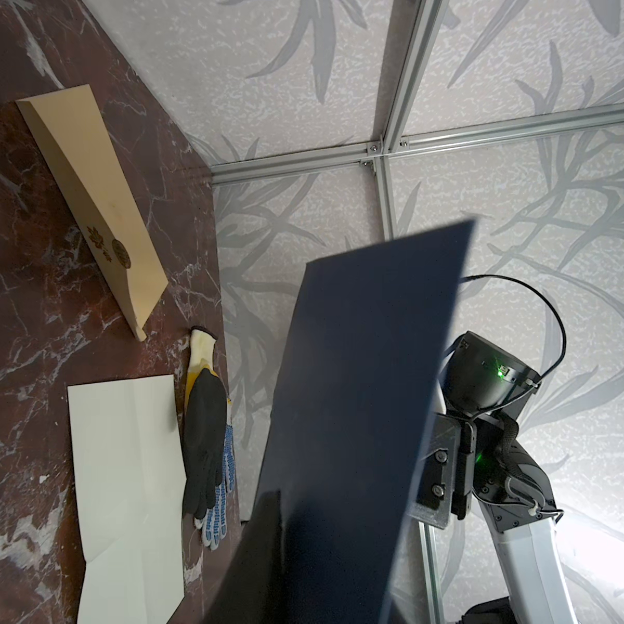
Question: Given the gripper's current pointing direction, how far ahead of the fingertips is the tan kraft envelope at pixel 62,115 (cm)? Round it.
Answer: About 29 centimeters

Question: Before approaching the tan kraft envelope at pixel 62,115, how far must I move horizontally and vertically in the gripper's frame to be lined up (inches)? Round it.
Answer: 8 inches left / 4 inches up

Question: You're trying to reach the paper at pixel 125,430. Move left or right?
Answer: Left

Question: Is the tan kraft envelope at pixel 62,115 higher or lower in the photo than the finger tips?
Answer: Higher

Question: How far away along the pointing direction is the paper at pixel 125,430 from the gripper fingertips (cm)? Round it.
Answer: About 20 centimeters

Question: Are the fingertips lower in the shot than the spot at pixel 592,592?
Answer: No

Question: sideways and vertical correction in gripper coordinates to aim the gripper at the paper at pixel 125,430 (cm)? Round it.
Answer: 18 centimeters left / 17 centimeters down

